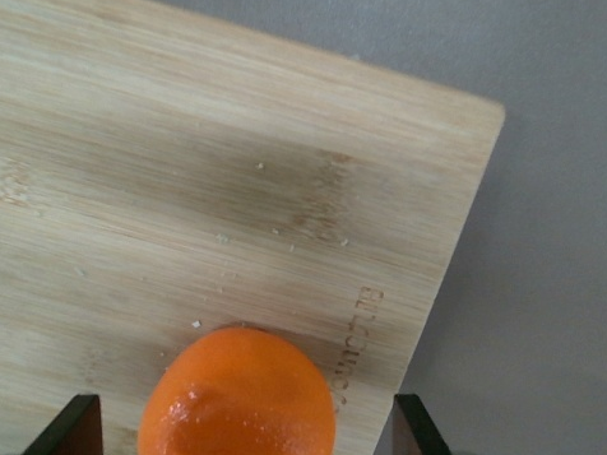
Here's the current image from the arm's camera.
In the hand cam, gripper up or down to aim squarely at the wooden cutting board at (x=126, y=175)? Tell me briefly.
I'd say up.
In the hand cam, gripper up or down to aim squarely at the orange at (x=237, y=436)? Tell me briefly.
I'd say down.
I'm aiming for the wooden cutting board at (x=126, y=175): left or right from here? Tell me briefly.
From what I can see, left.
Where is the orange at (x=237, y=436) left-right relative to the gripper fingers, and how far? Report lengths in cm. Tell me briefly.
Something like 0.4 centimetres left.
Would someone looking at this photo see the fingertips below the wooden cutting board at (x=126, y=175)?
Yes.
